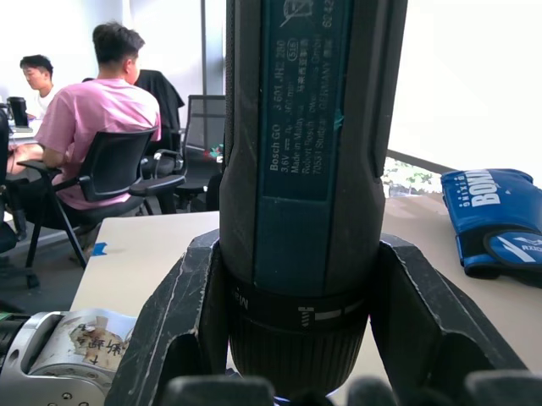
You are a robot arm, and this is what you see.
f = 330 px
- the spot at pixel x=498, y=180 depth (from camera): 57.0 cm.
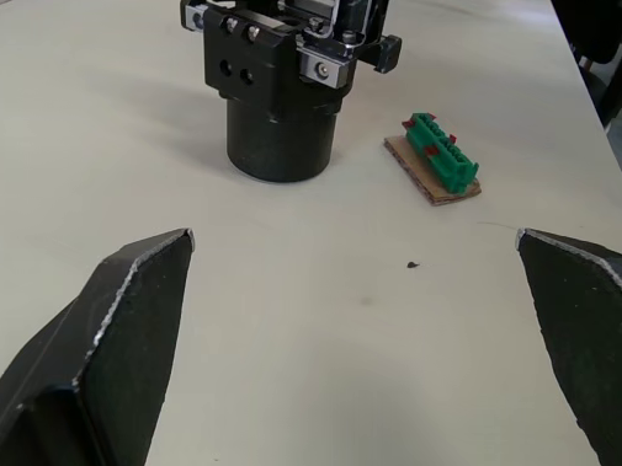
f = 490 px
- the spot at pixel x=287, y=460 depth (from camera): 12.6 cm.
